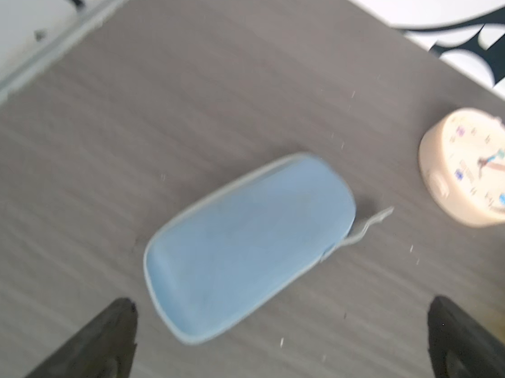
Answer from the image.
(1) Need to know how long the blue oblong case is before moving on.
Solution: 174mm.
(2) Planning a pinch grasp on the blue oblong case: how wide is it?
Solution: 86mm.
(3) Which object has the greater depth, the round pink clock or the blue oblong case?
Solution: The round pink clock.
